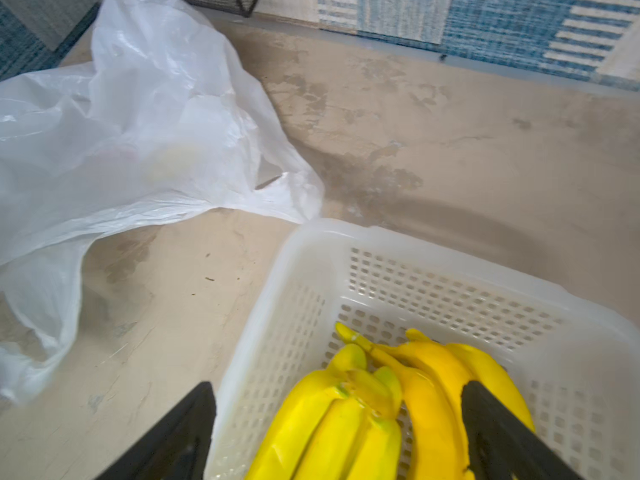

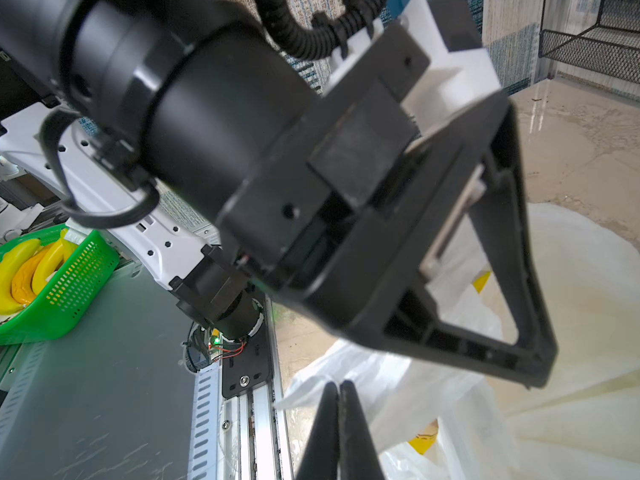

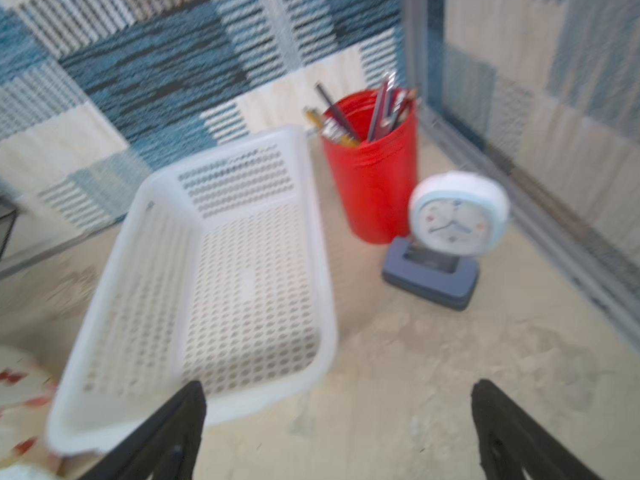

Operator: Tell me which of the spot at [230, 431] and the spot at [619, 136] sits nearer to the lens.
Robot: the spot at [619, 136]
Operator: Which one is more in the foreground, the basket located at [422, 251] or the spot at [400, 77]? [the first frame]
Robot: the basket located at [422, 251]
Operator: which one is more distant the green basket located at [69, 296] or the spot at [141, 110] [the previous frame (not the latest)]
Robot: the green basket located at [69, 296]
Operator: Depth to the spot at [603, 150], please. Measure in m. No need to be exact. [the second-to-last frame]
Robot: approx. 0.44 meters
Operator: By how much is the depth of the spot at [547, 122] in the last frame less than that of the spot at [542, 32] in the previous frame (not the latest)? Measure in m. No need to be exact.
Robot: 0.19 meters
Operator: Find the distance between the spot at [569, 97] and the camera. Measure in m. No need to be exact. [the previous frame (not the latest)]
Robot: approx. 0.55 meters
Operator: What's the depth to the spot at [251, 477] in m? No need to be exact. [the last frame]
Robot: approx. 0.29 meters
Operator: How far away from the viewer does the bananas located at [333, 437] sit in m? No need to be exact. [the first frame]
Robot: approx. 0.21 meters
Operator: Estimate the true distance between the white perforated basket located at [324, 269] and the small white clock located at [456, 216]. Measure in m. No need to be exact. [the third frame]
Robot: approx. 0.16 meters
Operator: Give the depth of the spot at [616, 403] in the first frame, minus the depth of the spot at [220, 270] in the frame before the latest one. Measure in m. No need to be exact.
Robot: -0.20 meters
